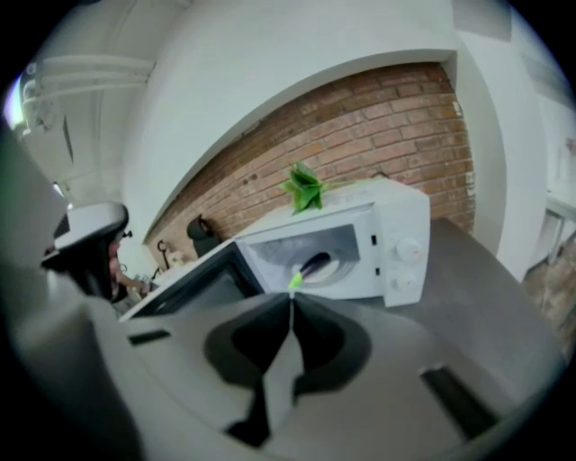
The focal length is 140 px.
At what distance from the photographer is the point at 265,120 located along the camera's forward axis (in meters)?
0.553

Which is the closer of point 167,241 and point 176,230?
point 176,230

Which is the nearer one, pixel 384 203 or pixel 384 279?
pixel 384 203

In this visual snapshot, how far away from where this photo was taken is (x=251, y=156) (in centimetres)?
65.6

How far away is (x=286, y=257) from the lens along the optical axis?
53.8cm

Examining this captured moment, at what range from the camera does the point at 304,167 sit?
329 millimetres

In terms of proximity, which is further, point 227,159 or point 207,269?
point 227,159

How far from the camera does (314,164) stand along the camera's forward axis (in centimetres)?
57.0

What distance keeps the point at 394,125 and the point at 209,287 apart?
823 millimetres

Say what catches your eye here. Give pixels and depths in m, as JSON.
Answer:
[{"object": "white microwave", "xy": [396, 230], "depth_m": 0.178}, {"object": "pale round plate", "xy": [324, 272], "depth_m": 0.391}]

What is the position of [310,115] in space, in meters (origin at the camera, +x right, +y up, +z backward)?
(0.086, 0.480, -0.487)

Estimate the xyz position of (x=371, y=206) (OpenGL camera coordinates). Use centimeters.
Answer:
(13.5, 3.3, -20.5)

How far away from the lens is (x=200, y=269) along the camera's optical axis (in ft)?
0.854

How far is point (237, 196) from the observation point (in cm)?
79.2

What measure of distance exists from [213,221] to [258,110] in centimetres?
82.5

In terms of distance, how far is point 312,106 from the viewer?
1.530 ft

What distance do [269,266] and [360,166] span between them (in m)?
0.536

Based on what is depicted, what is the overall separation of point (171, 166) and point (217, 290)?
100.1 centimetres
